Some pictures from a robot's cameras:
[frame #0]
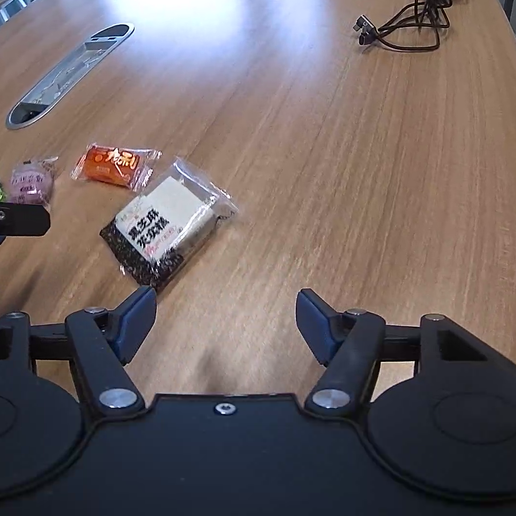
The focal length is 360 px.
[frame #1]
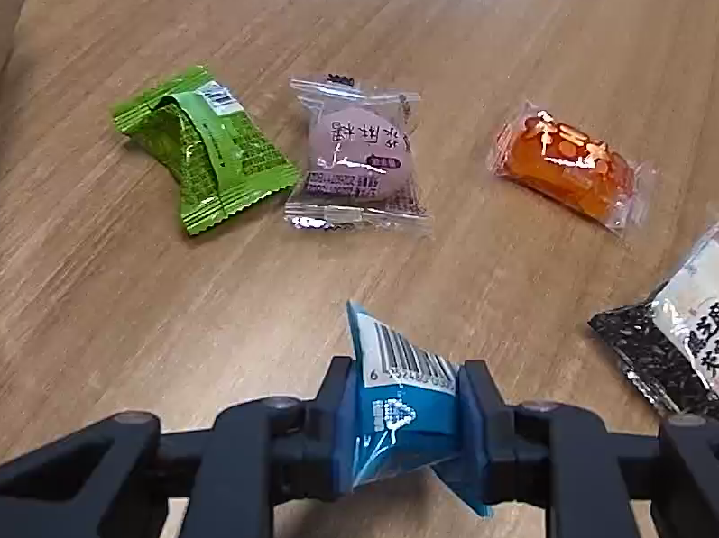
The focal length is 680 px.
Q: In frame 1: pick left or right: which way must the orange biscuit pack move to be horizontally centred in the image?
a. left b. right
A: a
